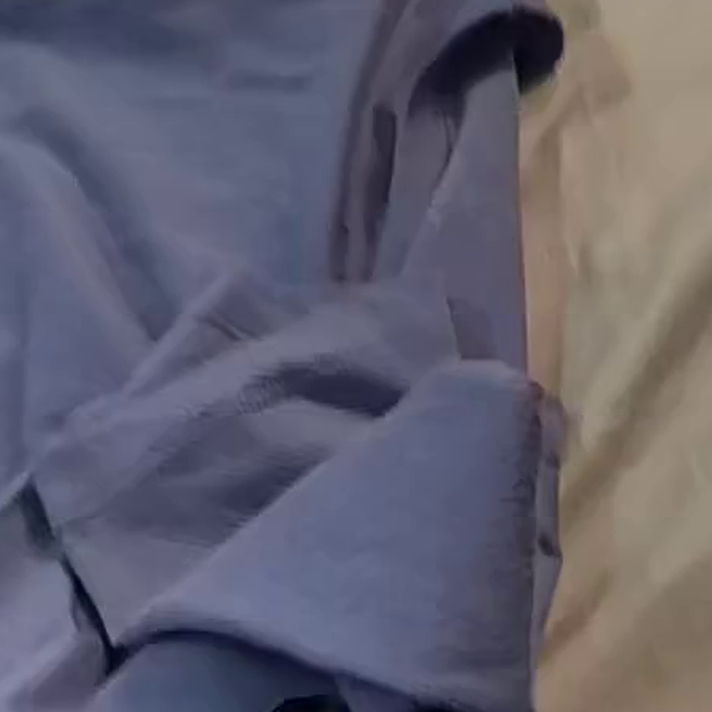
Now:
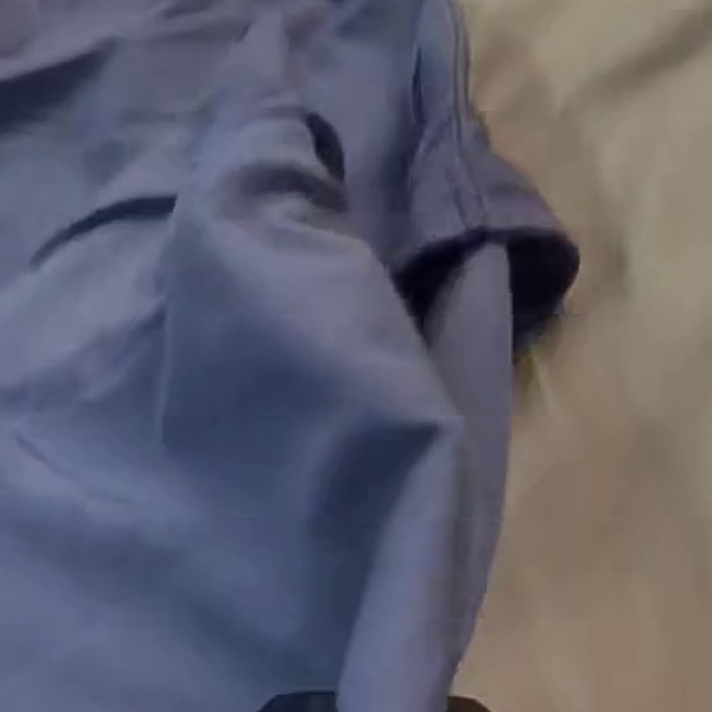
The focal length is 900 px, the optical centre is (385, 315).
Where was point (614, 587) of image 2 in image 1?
out of view
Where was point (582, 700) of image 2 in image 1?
out of view
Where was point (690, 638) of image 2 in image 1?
out of view
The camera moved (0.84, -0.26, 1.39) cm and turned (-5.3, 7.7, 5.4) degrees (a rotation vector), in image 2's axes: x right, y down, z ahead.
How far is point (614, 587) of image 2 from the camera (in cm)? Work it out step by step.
Same point in image 1: out of view, so can't triangulate
Estimated depth ≈ 16.2 cm
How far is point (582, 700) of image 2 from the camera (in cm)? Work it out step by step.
Same point in image 1: out of view, so can't triangulate
Estimated depth ≈ 15.0 cm
